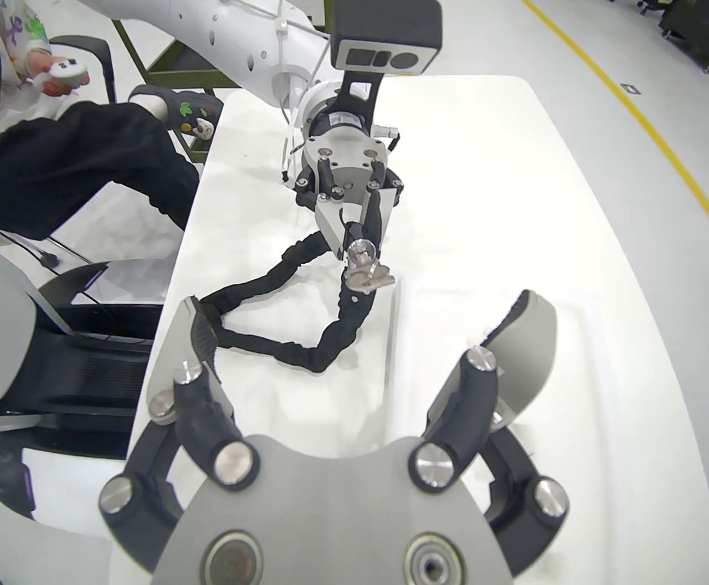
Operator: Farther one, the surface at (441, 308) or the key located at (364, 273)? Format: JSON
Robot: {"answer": "surface at (441, 308)"}
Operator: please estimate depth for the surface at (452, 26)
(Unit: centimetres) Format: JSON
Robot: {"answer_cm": 176.8}
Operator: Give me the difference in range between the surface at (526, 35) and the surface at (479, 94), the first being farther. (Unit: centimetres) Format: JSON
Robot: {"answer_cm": 124.9}
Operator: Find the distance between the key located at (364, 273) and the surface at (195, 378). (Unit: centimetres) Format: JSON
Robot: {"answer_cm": 12.4}
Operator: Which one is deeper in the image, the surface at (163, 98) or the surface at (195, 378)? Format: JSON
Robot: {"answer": "surface at (163, 98)"}
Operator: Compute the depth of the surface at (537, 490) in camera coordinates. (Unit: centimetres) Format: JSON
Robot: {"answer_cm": 6.1}
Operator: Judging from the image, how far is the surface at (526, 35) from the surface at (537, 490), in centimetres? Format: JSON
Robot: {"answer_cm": 278.2}
